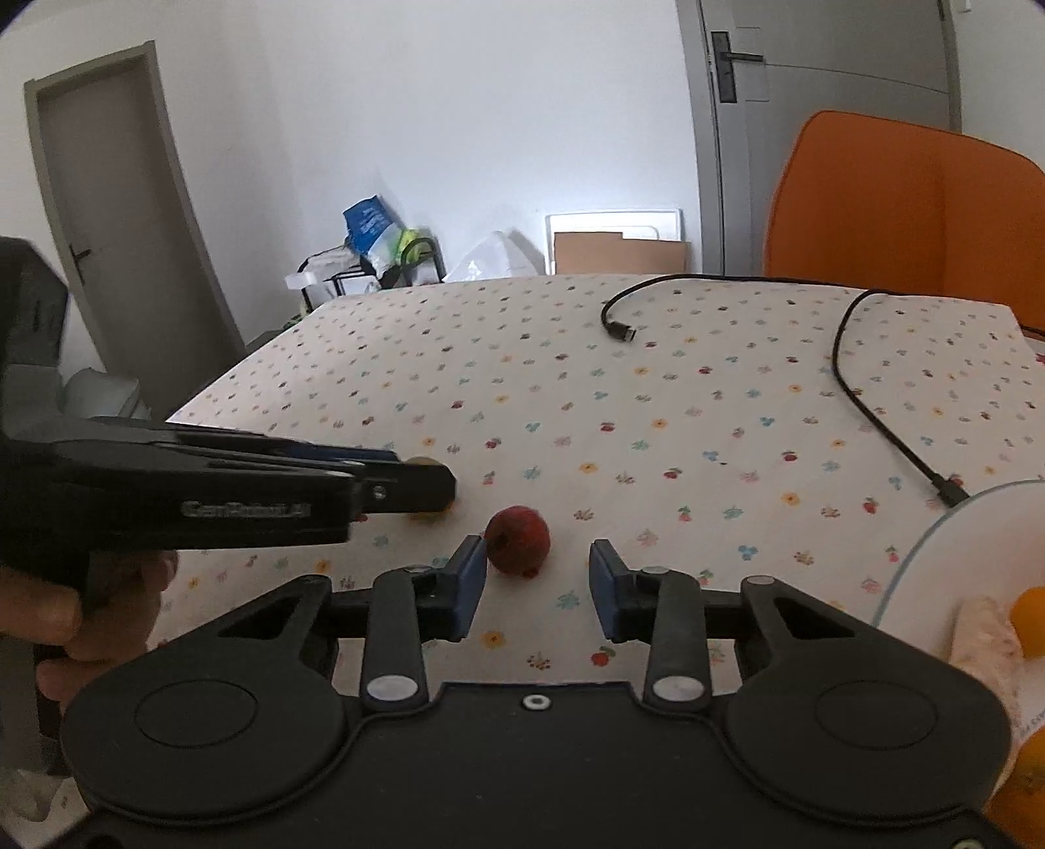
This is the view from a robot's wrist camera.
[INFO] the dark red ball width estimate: 0.023 m
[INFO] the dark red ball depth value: 0.162 m
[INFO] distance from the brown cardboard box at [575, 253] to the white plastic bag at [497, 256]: 0.254 m
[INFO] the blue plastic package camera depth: 1.613 m
